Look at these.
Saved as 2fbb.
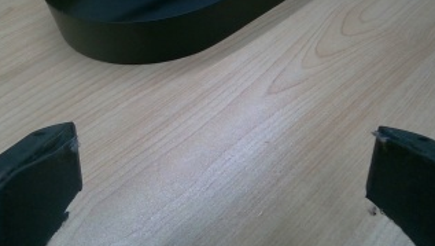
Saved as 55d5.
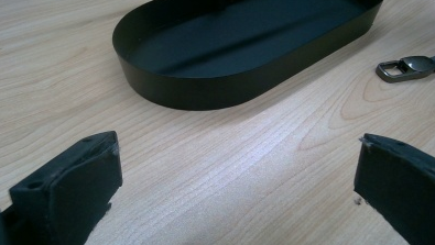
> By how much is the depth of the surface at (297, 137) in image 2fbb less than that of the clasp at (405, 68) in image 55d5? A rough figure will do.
5 centimetres
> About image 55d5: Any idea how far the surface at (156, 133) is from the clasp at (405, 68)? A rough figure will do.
21 centimetres
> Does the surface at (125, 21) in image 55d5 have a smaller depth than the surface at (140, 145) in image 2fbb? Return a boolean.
false
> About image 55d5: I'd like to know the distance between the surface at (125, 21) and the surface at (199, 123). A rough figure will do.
13 centimetres
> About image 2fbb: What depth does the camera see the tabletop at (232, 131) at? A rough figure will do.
15 centimetres
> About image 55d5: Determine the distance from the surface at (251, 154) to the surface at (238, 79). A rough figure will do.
5 centimetres
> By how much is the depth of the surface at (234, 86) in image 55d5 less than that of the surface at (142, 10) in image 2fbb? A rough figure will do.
6 centimetres
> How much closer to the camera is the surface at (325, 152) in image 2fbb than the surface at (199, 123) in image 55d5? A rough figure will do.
3 centimetres
